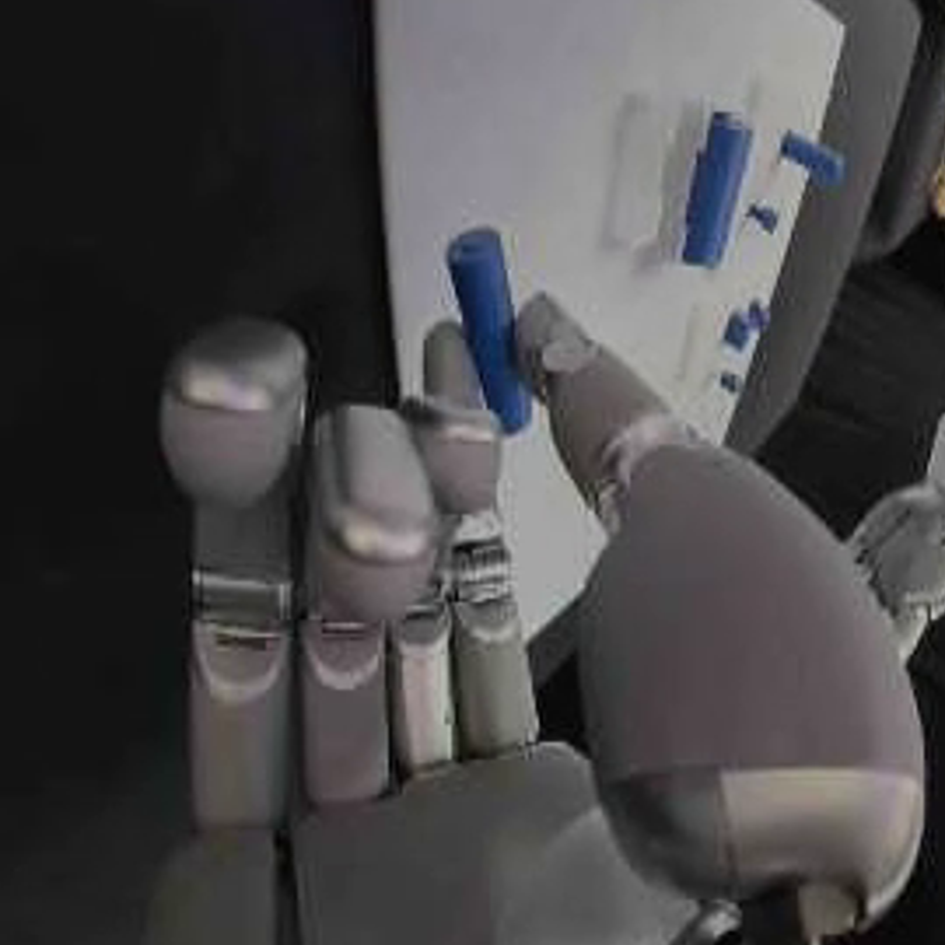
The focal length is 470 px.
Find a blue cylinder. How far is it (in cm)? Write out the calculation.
Position in the image: (712, 208)
Edges: (697, 264), (733, 115)
Span in the image = √((733 - 697)² + (264 - 115)²) = 153 px
True span ≈ 6.3 cm
Distance = focal length · true span / span in the image = 470 · 6.3 / 153 = 19.4 cm
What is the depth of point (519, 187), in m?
0.161
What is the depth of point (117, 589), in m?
0.122
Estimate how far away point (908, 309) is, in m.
1.979
